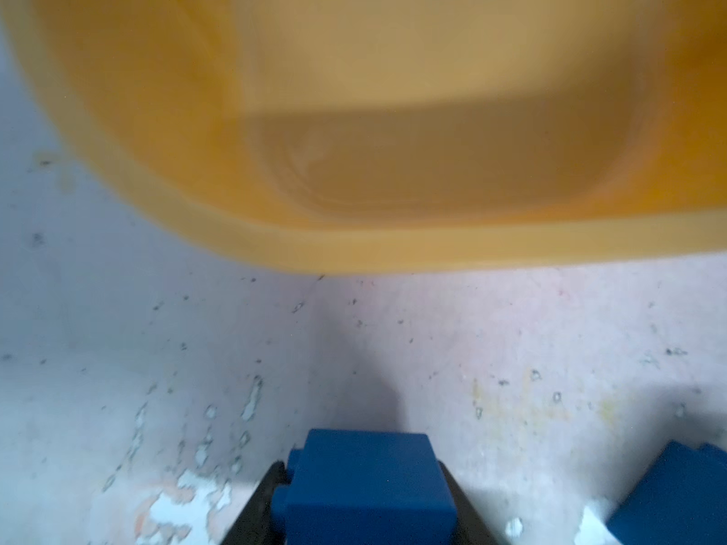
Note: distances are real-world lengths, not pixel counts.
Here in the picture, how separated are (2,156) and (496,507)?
0.715 ft

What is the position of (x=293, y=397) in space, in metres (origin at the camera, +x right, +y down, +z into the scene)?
(-0.026, 0.043, 0.109)

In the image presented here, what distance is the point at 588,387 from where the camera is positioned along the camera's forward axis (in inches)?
4.30

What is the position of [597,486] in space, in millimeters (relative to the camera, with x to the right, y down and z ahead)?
(86, 73, 108)

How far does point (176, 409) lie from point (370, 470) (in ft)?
0.260

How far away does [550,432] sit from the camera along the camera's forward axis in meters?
0.109

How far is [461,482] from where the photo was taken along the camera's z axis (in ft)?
0.355

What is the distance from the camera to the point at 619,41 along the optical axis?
107mm

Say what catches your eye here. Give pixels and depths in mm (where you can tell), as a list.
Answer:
- blue brick (363, 491): 68 mm
- yellow tub (356, 246)

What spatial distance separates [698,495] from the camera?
0.093 meters

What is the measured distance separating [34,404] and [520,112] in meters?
0.201

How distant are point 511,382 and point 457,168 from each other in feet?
0.239

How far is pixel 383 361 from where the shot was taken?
109mm

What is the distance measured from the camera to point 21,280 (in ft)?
0.362

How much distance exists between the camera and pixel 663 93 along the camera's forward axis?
0.339 ft
